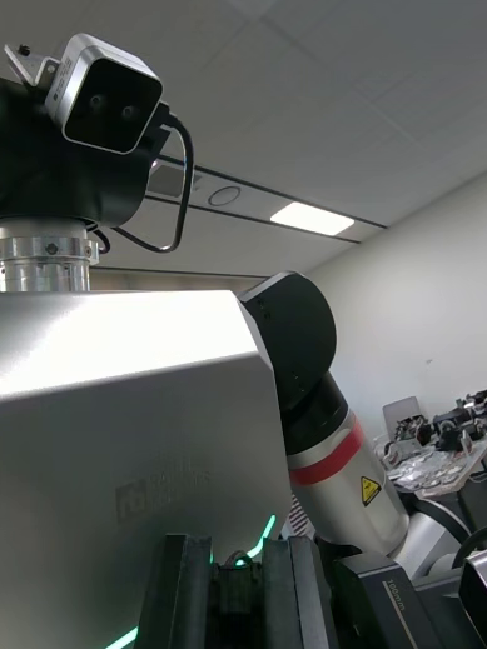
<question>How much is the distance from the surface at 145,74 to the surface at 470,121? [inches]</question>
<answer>159.1 in</answer>
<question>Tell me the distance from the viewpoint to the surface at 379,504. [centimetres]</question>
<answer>I'd estimate 44.9 cm.</answer>
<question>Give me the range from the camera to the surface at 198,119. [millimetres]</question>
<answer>The surface at 198,119 sits about 2463 mm away.</answer>
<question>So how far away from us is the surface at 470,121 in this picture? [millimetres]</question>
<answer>It's about 3598 mm away.</answer>
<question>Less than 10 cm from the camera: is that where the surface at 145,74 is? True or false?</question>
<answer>false</answer>
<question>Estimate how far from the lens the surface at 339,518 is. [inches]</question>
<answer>17.3 in from the camera.</answer>
